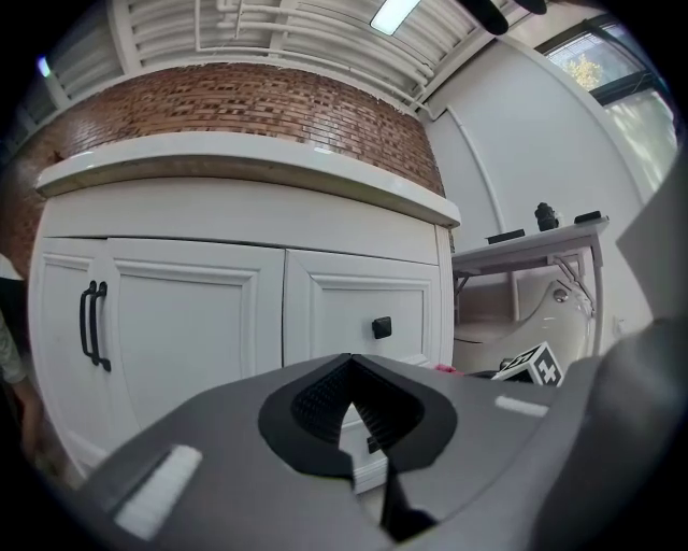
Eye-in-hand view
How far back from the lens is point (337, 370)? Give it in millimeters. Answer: about 86mm
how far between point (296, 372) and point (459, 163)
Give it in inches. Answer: about 65.8in
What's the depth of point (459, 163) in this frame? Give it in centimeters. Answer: about 102.3cm
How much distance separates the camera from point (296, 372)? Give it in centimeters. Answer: about 7.8cm
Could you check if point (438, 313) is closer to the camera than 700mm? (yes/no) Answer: yes
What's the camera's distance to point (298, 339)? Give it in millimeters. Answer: about 192mm
